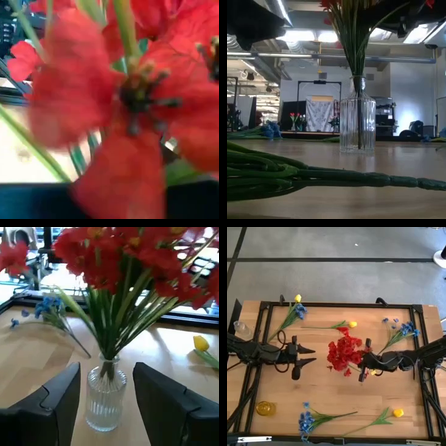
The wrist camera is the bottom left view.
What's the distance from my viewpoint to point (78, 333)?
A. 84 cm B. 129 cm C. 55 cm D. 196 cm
C. 55 cm
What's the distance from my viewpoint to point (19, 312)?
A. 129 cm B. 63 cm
B. 63 cm
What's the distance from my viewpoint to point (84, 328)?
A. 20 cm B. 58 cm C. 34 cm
B. 58 cm
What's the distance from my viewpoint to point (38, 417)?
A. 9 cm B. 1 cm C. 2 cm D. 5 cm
D. 5 cm
